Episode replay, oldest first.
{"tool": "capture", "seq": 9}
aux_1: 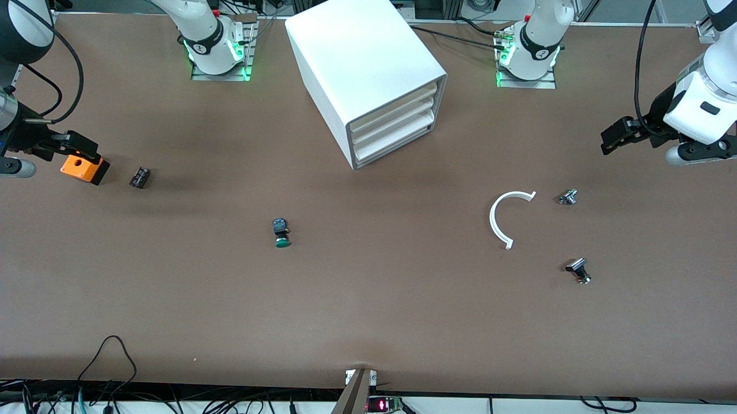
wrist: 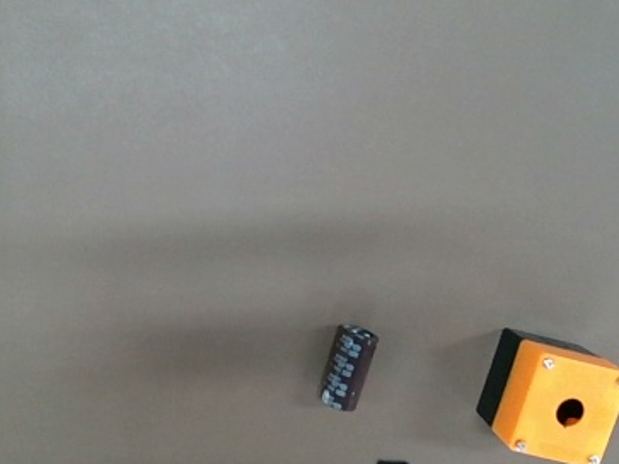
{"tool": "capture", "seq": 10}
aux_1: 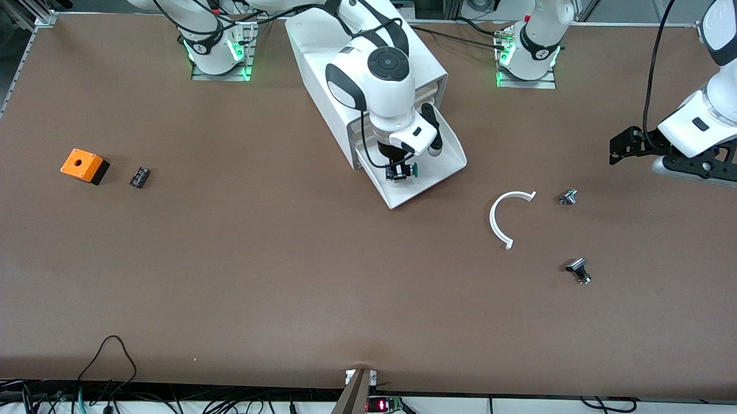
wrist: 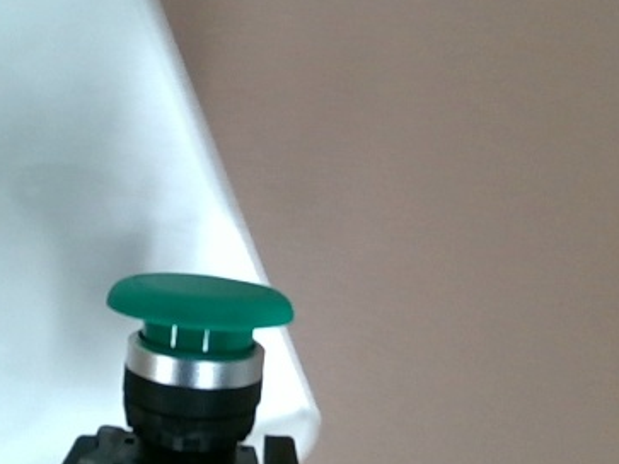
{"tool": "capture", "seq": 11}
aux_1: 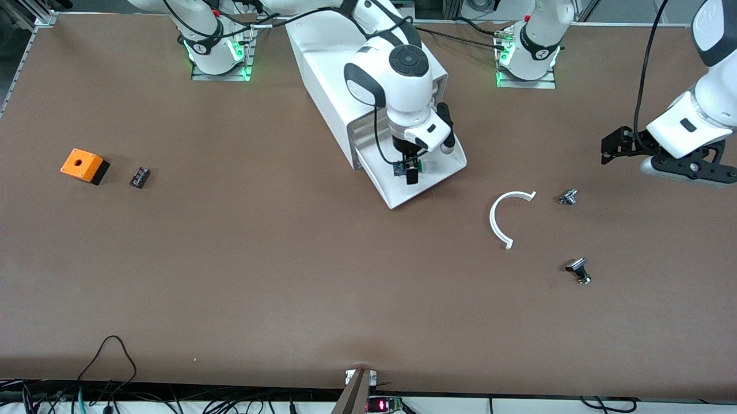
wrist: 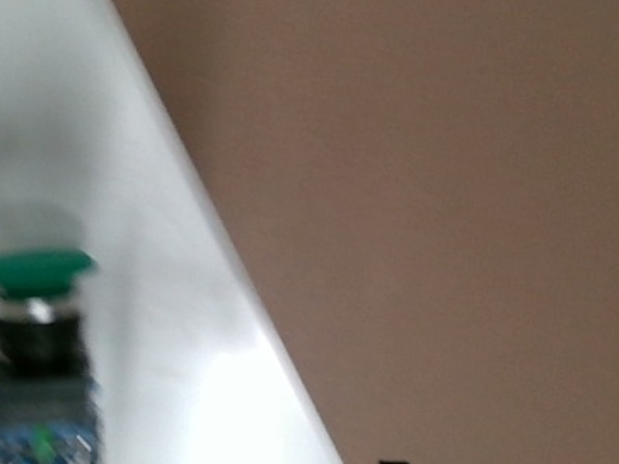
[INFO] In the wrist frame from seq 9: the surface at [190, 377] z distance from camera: 52 cm
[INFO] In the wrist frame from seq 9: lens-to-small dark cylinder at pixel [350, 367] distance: 52 cm
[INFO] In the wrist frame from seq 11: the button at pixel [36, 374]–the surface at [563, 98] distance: 29 cm
